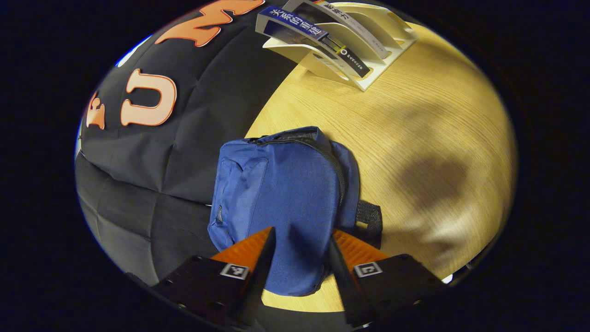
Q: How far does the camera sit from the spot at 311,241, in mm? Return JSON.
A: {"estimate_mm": 131}
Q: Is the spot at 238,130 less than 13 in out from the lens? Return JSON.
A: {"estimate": false}
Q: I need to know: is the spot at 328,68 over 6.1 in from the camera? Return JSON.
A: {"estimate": true}
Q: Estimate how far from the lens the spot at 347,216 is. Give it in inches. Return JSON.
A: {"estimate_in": 6.5}
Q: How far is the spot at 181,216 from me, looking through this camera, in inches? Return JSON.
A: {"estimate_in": 21.2}
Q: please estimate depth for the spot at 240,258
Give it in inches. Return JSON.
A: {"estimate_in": 3.3}
